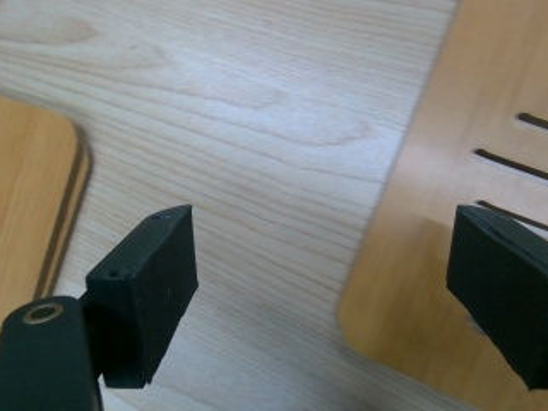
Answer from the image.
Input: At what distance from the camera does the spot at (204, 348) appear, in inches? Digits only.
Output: 5.3
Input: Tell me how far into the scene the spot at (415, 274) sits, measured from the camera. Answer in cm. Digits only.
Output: 11.8
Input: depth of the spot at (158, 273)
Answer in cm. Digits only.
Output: 7.3
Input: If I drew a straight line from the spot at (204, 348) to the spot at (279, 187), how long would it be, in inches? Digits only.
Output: 2.5
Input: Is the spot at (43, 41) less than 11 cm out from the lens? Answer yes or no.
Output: No
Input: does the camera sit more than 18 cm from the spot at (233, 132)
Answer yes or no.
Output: No
